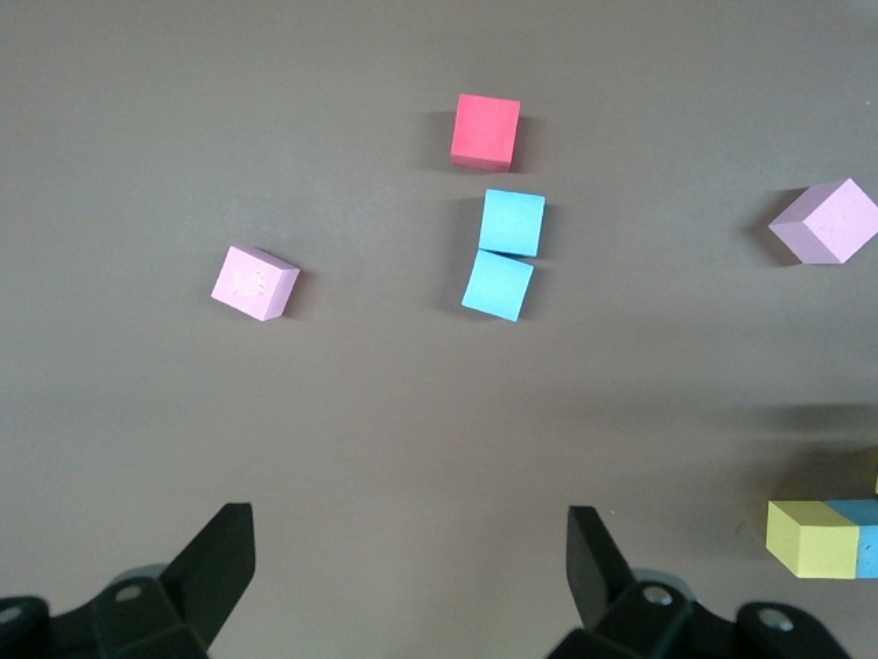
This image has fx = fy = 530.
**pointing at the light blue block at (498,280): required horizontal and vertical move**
That's 6.7 centimetres right and 8.4 centimetres up.

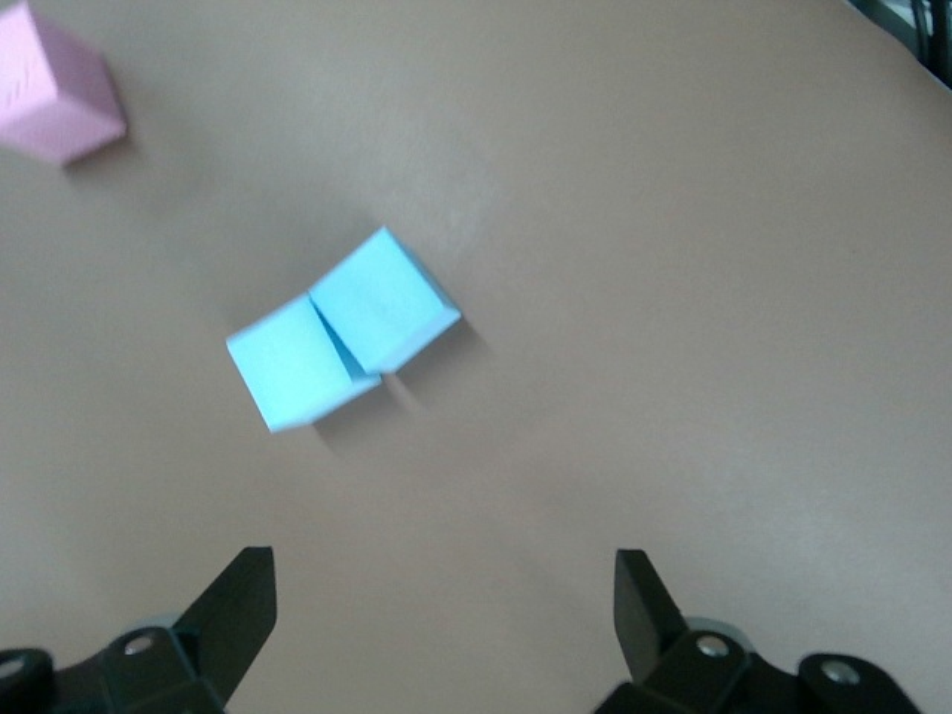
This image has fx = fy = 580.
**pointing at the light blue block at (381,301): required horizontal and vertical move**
That's 4.8 centimetres left and 8.3 centimetres up.

